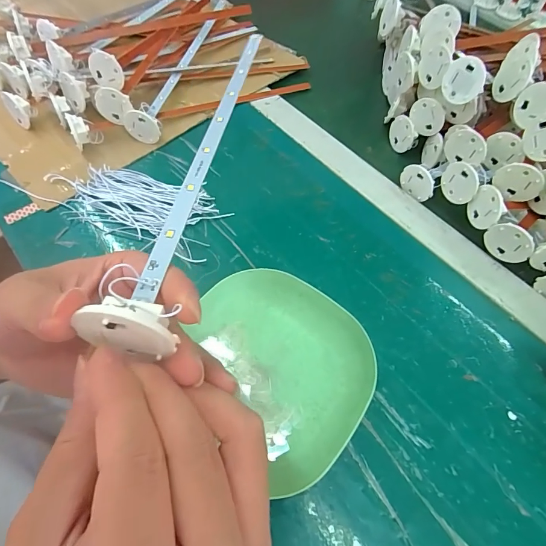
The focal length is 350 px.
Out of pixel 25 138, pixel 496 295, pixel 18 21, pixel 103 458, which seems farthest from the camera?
pixel 18 21

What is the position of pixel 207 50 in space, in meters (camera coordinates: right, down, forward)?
(-0.090, -0.304, 0.483)

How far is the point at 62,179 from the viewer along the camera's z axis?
1.196ft

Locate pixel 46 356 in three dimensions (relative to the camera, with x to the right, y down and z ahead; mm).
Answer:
(-117, 43, 182)

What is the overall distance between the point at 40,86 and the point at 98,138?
0.238 ft

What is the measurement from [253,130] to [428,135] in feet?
0.64

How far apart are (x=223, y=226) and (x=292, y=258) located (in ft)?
0.25

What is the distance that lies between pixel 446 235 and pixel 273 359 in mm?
213

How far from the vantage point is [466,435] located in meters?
0.26

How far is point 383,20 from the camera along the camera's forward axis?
0.42m

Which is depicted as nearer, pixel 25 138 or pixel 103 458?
pixel 103 458

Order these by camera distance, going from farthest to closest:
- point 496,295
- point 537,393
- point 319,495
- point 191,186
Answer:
point 496,295, point 537,393, point 319,495, point 191,186

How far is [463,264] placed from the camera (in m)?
0.33

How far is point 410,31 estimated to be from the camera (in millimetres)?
390

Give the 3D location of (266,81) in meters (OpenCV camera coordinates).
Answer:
(-0.008, -0.249, 0.459)

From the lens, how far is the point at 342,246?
13.20 inches

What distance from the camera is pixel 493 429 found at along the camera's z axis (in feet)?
0.85

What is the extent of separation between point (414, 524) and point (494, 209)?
0.845ft

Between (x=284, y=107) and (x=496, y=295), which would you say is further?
(x=284, y=107)

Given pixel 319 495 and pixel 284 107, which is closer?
pixel 319 495

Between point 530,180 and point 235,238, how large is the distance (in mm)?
267

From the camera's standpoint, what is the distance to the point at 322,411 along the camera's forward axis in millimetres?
261

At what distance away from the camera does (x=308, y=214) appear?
0.35m
